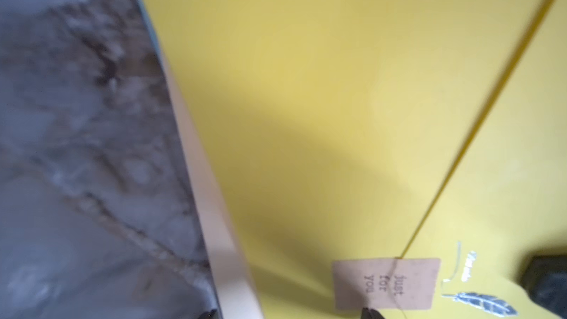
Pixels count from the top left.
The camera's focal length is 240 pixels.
Q: Suppose the left side of the image were blacked out. Would the silver feather be hidden?
A: No.
Q: For someone standing across from the camera and looking straight back at it, is the brown tag near (x=388, y=283) to the right or left of the silver feather?
A: Right.
Q: If you had to point to where the brown tag near (x=388, y=283) is, would you point right or left of centre?
A: Right.
